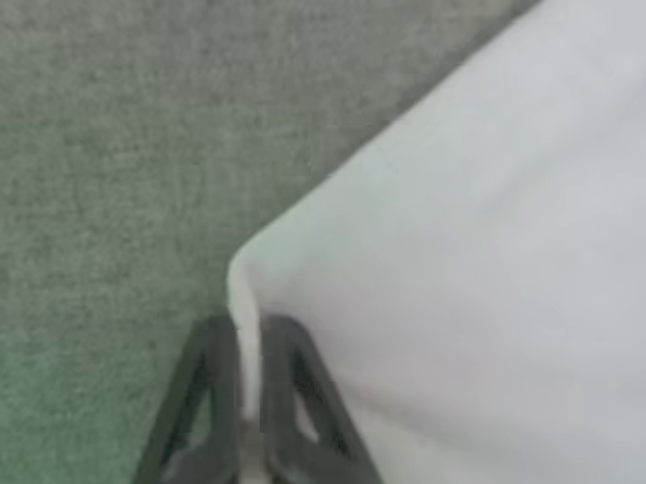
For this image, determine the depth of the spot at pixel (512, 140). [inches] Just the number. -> 4.3
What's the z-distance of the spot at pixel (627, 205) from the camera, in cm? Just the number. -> 11.2
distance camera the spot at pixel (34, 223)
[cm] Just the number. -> 10.5
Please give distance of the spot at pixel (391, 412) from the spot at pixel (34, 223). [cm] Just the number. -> 5.5
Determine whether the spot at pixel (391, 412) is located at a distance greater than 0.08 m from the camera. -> Yes.
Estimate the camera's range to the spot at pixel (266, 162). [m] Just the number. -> 0.109
